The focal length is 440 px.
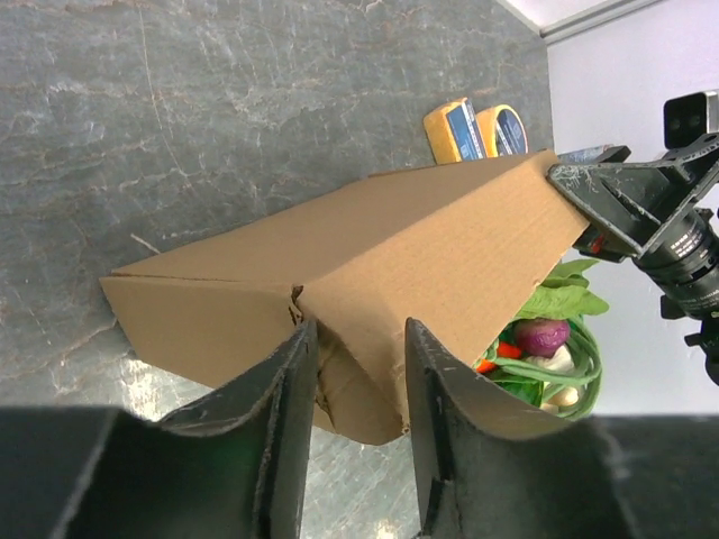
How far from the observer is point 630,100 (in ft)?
2.538

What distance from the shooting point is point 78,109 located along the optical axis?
0.268 m

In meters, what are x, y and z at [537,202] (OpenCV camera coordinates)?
(0.105, -0.042, 0.270)

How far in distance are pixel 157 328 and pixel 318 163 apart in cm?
22.4

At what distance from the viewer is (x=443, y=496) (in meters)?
0.076

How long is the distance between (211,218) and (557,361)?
51.4 centimetres

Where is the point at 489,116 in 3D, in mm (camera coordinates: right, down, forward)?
(162, -204, 580)

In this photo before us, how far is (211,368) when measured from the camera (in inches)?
8.41

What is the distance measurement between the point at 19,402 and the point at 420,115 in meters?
0.461

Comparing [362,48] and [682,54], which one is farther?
[682,54]

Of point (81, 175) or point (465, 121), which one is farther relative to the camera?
point (465, 121)

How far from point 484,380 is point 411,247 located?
0.094 meters

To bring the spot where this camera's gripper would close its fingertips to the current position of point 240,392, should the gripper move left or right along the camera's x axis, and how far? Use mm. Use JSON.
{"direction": "left", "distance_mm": 22}

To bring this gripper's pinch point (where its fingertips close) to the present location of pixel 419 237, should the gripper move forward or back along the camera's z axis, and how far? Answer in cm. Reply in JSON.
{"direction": "forward", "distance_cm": 3.7}

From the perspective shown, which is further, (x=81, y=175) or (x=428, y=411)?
(x=81, y=175)

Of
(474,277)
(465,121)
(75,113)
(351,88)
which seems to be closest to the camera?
(474,277)

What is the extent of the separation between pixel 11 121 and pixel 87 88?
0.157 ft

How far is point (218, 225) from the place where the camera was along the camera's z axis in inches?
13.05

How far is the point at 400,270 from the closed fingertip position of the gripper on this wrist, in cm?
3.3

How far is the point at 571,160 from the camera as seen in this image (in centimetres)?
64.8

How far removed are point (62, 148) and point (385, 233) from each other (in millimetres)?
212

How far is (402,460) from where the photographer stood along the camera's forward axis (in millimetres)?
473

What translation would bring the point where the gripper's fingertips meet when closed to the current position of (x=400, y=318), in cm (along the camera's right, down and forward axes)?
(1.5, -0.2, 1.0)

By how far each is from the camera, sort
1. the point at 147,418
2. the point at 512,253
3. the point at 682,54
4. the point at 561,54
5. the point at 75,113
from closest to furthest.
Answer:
the point at 512,253
the point at 75,113
the point at 147,418
the point at 682,54
the point at 561,54

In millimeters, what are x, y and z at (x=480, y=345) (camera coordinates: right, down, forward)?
(47, 31, 181)

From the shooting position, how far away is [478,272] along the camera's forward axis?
201 millimetres

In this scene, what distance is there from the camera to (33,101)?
0.251m
